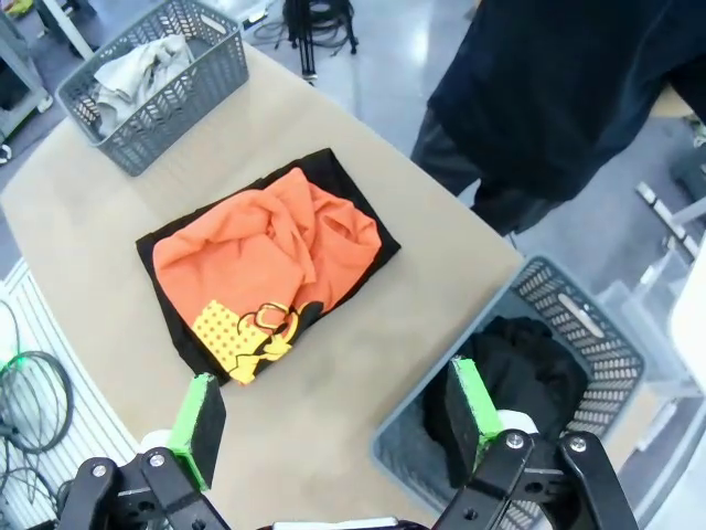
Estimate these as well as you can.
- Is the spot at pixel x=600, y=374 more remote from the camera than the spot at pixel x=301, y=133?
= no
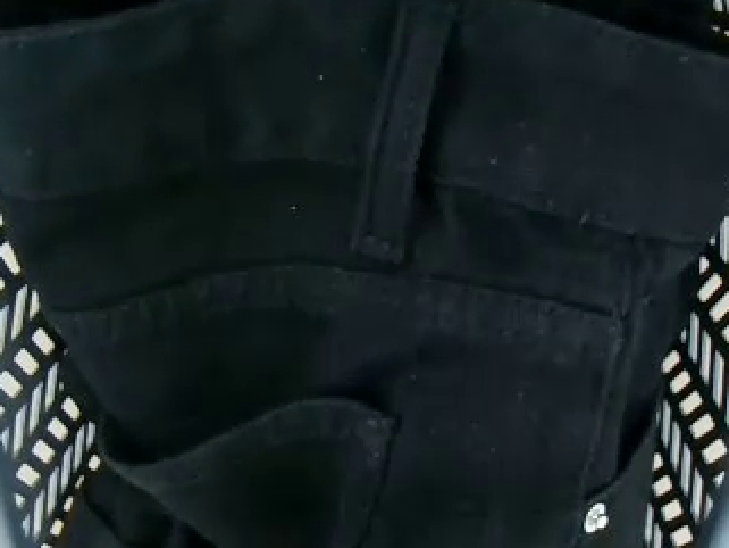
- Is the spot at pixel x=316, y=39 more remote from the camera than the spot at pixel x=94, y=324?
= no
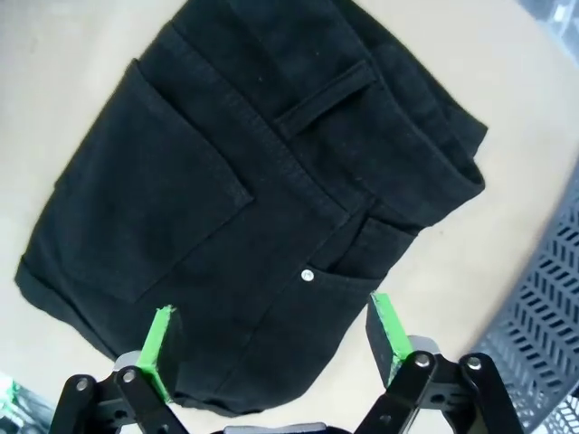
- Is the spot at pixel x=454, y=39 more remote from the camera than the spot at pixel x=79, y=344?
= no
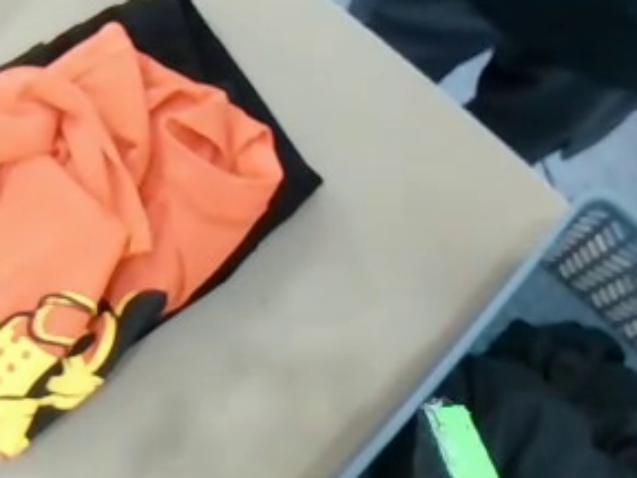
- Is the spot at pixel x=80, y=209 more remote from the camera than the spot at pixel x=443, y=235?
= no
